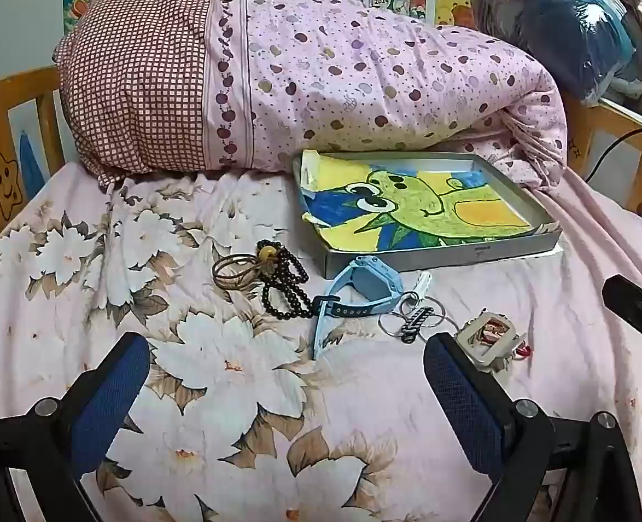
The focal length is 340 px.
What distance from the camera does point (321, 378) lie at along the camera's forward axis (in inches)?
9.24

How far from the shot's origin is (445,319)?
297 mm

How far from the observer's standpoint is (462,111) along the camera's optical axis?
18.21 inches

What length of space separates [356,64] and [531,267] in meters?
0.375

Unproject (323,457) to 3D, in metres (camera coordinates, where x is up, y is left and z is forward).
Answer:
(-0.122, -0.005, 0.185)

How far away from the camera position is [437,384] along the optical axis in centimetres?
9.9

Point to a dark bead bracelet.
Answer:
(286, 282)

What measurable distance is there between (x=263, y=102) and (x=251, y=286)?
248 millimetres

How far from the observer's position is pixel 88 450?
0.059 metres

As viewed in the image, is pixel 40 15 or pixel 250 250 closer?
pixel 250 250

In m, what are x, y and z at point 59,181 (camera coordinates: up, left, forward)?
(0.116, 0.389, 0.382)

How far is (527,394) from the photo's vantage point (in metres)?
0.225

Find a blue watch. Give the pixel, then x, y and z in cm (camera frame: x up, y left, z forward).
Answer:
(359,289), at (-2.7, -3.6, 31.8)

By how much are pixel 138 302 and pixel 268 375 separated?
0.139 metres

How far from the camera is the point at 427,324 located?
0.291 m

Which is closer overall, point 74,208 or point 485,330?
point 485,330

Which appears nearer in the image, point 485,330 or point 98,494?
point 98,494

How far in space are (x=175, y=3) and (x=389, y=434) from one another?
0.616 m

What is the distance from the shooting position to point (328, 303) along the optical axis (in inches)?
11.12
